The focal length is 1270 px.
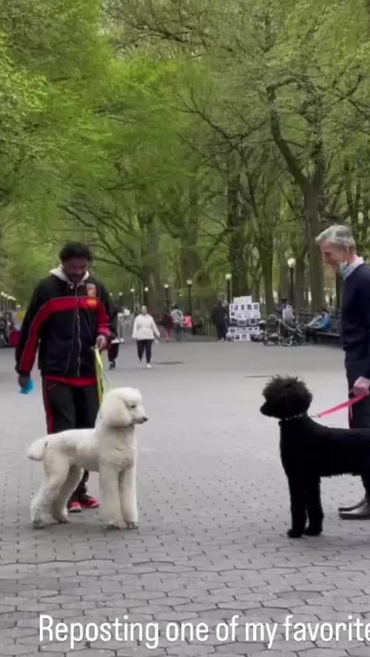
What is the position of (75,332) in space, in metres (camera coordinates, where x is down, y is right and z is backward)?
(0.03, -0.74, -8.58)

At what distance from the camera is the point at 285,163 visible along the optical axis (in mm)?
42228

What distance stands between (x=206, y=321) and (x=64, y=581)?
190 feet

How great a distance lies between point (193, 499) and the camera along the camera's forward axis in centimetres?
935

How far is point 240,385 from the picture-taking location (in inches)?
897

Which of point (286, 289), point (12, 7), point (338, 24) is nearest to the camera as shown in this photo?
point (338, 24)

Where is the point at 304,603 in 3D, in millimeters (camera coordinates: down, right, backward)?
(1283, 557, -5953)

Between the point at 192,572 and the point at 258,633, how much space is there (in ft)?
4.23

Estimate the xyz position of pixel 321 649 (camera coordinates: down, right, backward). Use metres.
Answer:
(1.32, 0.56, -5.23)

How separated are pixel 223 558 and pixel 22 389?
2312 mm

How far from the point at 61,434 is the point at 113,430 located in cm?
39

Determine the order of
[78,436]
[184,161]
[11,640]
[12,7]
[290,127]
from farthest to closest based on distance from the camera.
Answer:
[184,161]
[290,127]
[12,7]
[78,436]
[11,640]

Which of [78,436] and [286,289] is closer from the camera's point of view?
[78,436]

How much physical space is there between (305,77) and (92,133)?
667cm

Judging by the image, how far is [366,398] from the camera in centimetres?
801

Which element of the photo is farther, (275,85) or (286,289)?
(286,289)

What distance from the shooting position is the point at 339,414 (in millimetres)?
15834

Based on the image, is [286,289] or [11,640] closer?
[11,640]

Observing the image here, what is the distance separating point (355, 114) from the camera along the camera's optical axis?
3342 cm

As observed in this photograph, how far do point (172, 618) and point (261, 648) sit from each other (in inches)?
23.3

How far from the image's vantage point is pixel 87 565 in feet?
22.8

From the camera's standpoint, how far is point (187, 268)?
175 feet

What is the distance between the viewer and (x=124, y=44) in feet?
146
